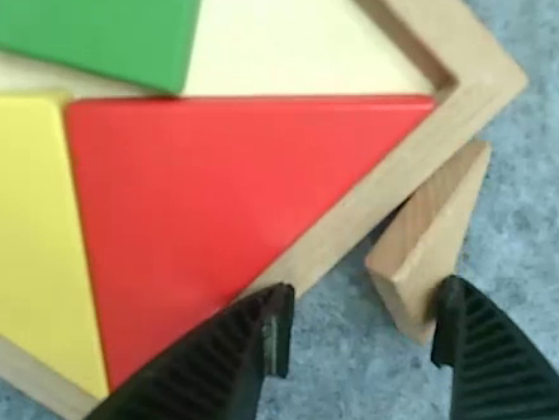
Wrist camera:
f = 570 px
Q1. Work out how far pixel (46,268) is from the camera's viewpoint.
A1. 0.118 m

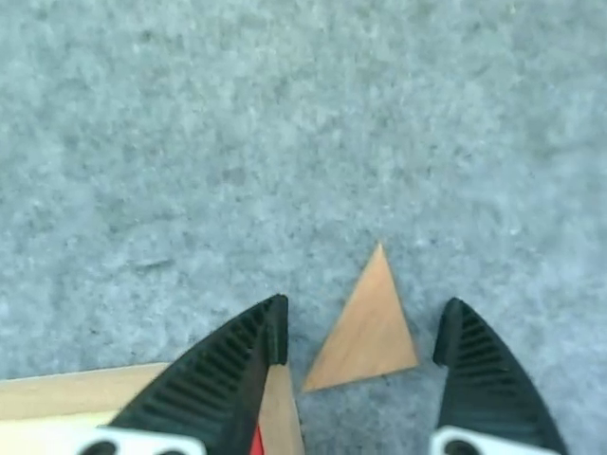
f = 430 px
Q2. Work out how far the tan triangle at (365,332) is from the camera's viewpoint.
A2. 0.123 m

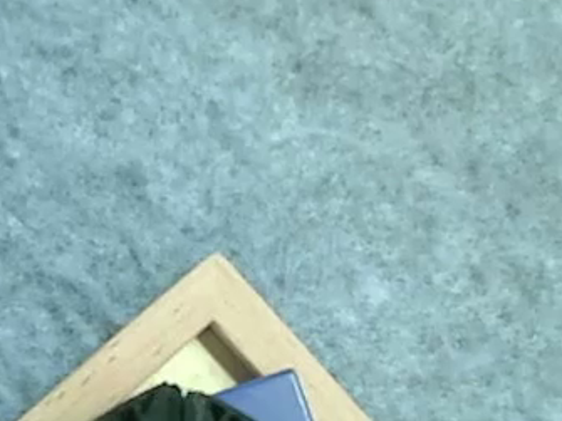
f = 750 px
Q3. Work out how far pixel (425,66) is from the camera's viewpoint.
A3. 0.164 m

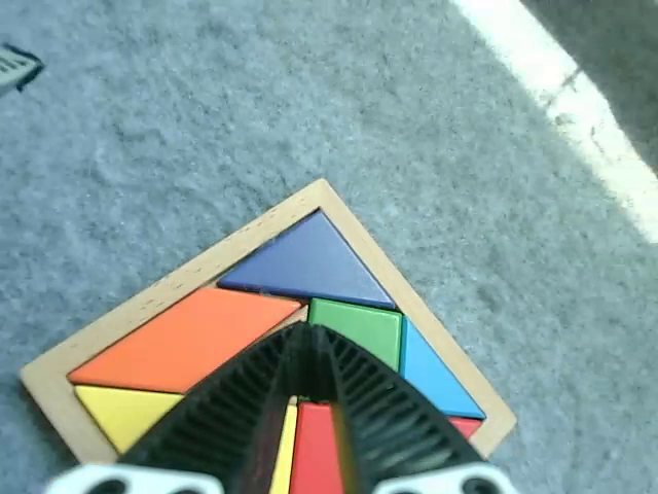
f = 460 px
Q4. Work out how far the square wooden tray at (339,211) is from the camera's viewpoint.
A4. 0.180 m

